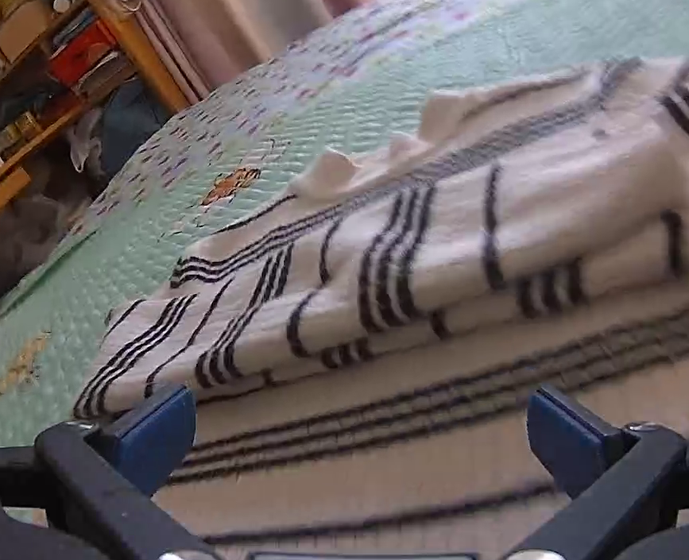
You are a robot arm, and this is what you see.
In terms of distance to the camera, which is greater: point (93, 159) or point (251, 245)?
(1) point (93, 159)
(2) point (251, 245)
1
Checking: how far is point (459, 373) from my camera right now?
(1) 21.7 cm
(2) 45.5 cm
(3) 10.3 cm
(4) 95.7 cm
1
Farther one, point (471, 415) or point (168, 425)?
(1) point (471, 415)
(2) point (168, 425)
1
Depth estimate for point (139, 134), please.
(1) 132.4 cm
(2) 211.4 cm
2
